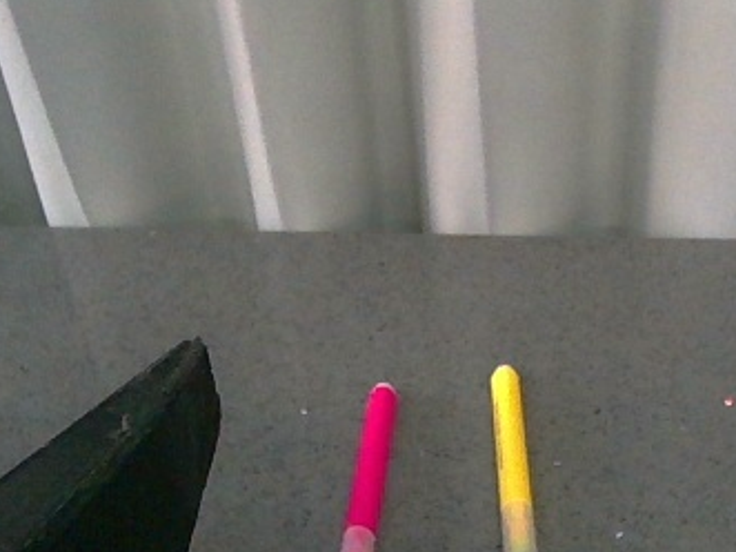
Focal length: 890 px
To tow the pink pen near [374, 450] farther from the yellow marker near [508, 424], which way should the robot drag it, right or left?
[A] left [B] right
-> A
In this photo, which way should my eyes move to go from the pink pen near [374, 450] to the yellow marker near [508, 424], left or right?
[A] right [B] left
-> A
